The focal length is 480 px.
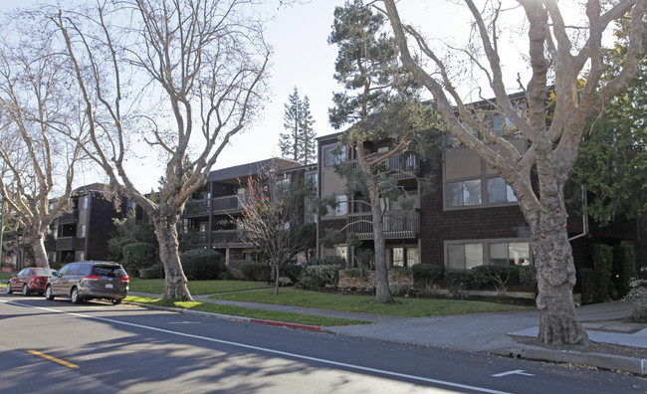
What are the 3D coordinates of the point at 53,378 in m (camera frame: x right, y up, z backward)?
(-3.77, -2.53, -6.70)

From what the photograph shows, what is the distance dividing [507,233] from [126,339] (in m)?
16.2

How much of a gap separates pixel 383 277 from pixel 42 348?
12100 millimetres

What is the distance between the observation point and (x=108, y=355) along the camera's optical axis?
836cm

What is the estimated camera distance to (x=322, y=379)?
23.2ft

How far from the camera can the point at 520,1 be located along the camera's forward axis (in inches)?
410

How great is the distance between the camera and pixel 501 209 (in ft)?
69.2

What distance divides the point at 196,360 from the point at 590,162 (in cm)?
1582

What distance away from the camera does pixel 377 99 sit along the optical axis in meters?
18.9

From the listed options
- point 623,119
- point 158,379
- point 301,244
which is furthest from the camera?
point 301,244

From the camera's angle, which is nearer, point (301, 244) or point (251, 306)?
point (251, 306)

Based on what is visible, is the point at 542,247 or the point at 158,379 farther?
the point at 542,247

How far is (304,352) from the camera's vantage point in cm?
936

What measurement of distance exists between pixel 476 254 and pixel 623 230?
7446 mm

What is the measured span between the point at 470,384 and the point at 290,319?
811cm

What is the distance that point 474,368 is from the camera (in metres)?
8.36

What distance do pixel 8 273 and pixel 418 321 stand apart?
53.3m

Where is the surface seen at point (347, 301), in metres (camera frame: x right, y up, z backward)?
(0.97, -4.19, -19.19)

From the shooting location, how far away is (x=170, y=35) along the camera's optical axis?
19047 millimetres

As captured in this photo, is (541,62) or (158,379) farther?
(541,62)

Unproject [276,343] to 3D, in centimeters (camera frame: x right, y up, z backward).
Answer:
(-102, -318, -1041)

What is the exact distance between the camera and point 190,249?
1497 inches

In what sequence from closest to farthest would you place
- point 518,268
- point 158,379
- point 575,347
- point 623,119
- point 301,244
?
point 158,379 < point 575,347 < point 623,119 < point 518,268 < point 301,244
